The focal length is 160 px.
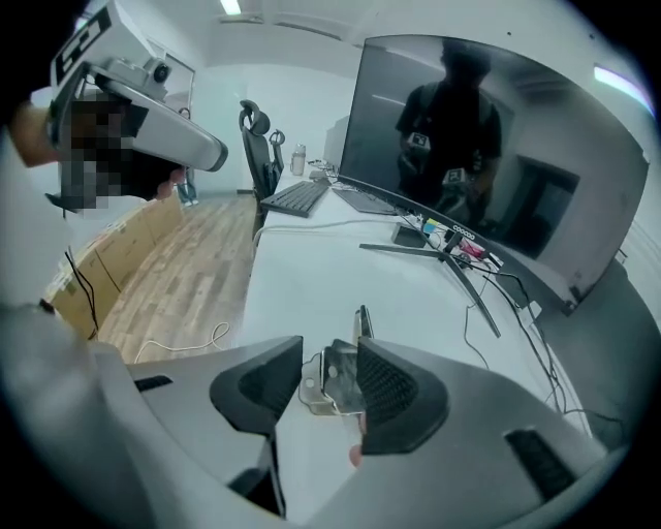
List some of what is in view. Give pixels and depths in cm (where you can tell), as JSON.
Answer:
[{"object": "white table", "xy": [310, 279], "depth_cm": 23.6}, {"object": "curved monitor", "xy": [484, 145]}, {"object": "small shiny metal bracket", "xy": [328, 381]}, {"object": "office chair", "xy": [258, 135], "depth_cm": 69.2}]

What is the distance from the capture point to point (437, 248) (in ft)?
1.240

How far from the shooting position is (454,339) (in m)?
0.183

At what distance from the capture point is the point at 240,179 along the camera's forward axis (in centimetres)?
255.9

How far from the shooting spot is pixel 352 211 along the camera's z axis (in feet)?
1.758

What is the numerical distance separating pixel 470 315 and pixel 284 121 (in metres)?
3.618

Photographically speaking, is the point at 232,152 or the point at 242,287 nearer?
the point at 242,287

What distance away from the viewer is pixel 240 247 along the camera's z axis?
146.1cm

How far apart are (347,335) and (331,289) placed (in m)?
0.072

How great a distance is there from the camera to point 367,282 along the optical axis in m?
0.253

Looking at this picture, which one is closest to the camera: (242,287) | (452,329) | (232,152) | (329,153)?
(452,329)

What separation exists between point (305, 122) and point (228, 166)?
1.684 meters

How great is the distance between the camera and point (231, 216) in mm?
1956

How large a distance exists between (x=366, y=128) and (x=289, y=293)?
1.197ft

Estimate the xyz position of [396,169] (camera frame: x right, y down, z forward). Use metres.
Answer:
(0.132, -0.187, 0.279)

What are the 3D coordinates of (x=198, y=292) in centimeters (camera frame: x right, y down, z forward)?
(-98.3, 23.4, 94.3)

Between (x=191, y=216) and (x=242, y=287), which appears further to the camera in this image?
(x=191, y=216)

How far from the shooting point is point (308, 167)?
156.6 cm
